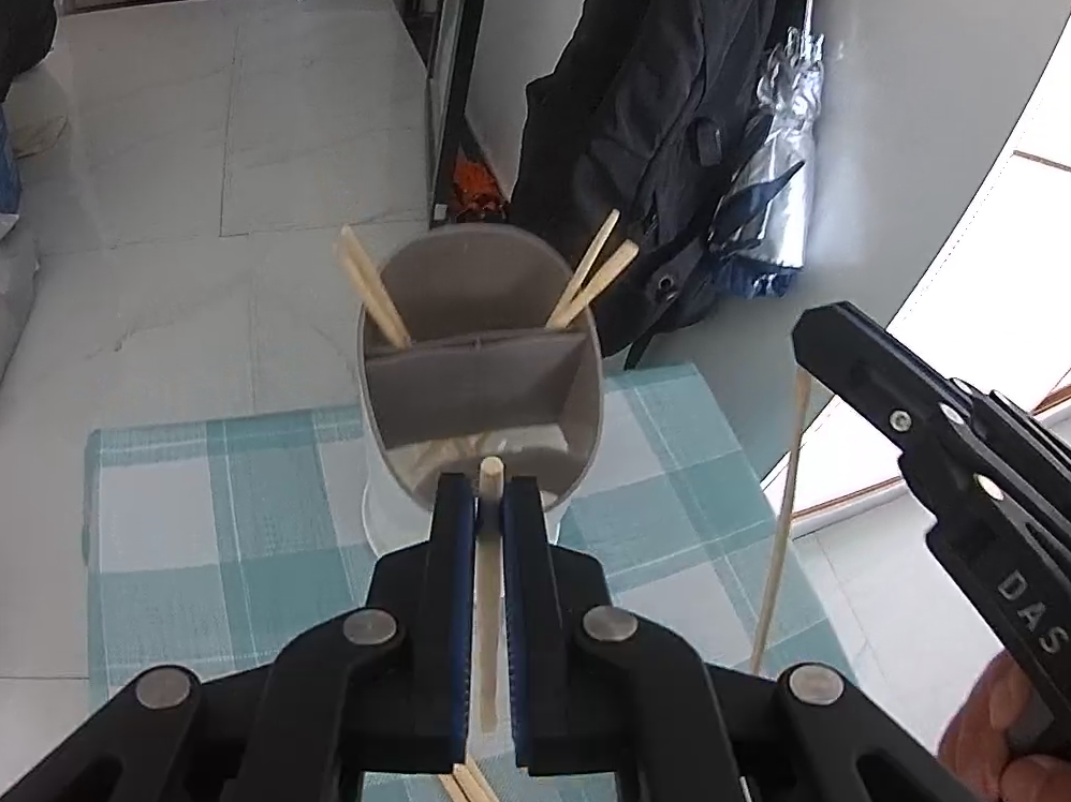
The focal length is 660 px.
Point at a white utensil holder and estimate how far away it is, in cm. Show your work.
Position in the image: (572, 451)
Endpoints: (359, 382), (600, 356)
Apparent span = √((600 - 359)² + (382 - 356)²) = 242 px
Real span ≈ 11.3 cm
Depth = focal length × real span / apparent span = 660 × 11.3 / 242 = 30.8 cm
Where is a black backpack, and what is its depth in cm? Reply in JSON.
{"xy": [656, 140], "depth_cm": 49.1}
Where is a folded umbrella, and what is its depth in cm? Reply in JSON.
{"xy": [781, 184], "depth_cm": 47.2}
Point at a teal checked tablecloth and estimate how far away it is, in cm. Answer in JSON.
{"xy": [206, 526], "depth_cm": 36.1}
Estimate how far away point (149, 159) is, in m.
1.30
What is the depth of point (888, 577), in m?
0.86
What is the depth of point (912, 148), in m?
0.40
